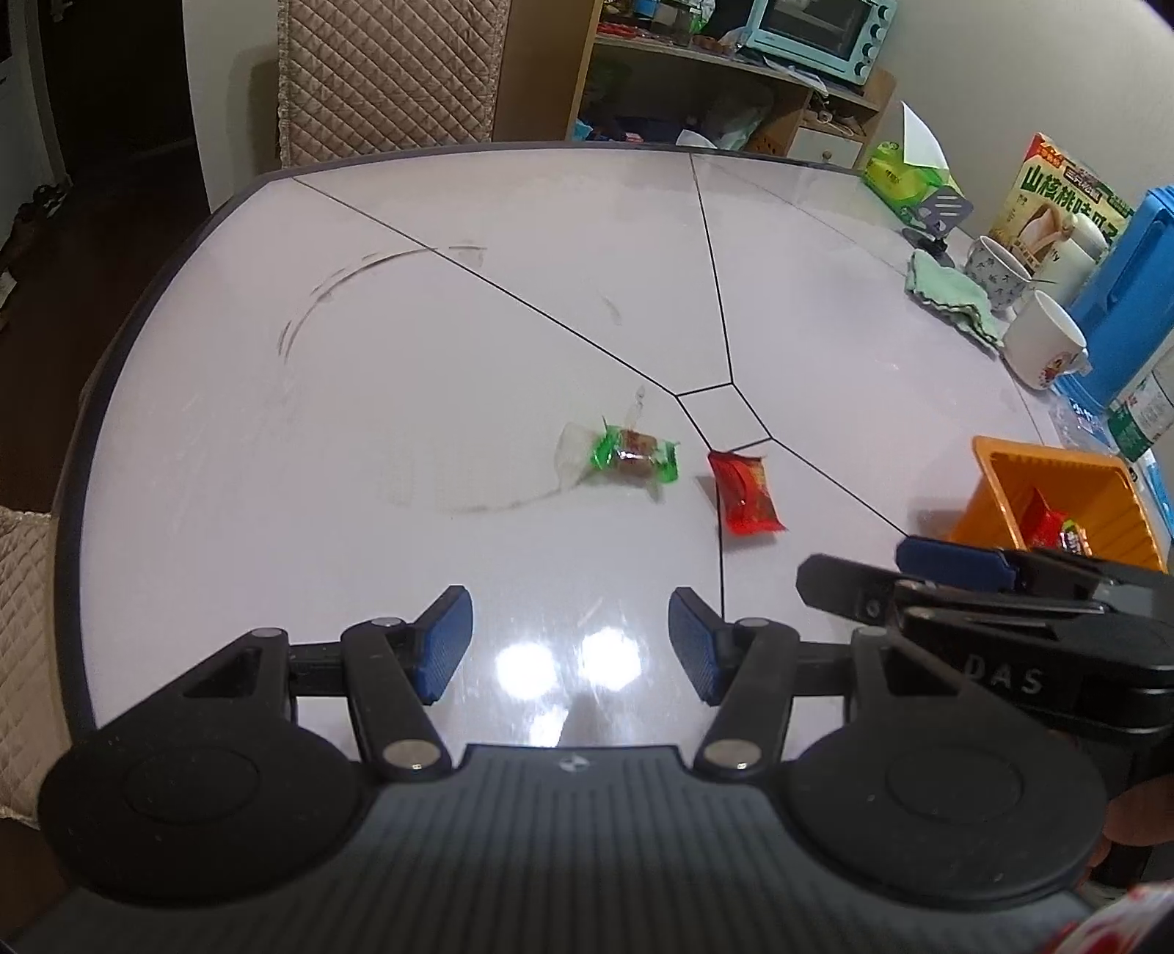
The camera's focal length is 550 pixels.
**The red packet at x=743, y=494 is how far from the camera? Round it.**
The red packet at x=743, y=494 is at a depth of 26 cm.

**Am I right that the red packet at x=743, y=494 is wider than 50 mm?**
Nope.

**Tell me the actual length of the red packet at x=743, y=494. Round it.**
In real life, the red packet at x=743, y=494 is about 4 cm long.

